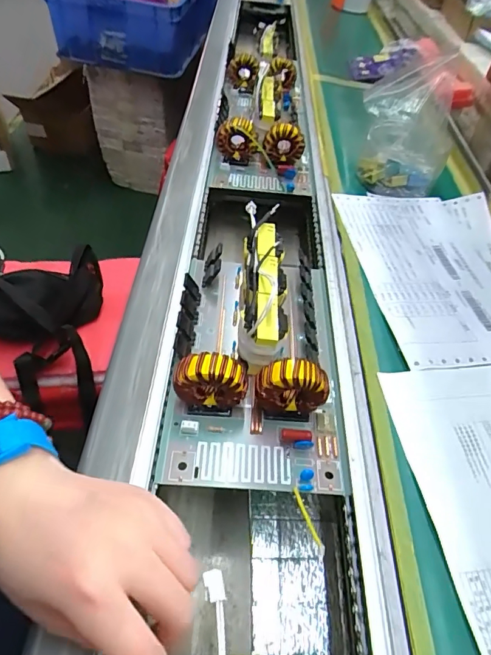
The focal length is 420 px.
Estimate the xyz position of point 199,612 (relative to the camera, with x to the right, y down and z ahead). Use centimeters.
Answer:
(-3.5, 21.9, 32.6)

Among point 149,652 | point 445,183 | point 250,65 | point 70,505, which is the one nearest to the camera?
point 149,652

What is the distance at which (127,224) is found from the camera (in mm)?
1884

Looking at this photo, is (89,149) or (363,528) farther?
(89,149)

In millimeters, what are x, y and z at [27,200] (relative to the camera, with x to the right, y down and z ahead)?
(-1039, -602, 2019)

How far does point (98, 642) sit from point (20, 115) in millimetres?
2212

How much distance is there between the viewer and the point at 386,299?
39.5 centimetres

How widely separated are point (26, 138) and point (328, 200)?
1921 mm

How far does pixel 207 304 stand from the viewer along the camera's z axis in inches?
15.41

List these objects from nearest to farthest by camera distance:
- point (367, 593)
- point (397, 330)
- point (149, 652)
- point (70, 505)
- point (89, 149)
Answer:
point (149, 652), point (70, 505), point (367, 593), point (397, 330), point (89, 149)

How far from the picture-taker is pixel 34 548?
0.19 metres

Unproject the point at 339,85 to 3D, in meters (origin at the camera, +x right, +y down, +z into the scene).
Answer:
(0.157, -0.405, 0.712)

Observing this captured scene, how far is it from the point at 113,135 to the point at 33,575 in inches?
67.14

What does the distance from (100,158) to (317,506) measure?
175.2cm

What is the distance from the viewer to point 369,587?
0.827 ft

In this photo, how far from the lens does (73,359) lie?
0.63m

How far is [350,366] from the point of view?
1.144 ft

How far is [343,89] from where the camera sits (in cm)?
70.0

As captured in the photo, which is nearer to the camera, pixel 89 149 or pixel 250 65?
pixel 250 65

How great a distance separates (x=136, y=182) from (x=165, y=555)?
5.615 ft

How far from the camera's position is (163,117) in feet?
4.89

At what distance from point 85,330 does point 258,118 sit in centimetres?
41.6

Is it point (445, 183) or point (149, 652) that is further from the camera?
point (445, 183)
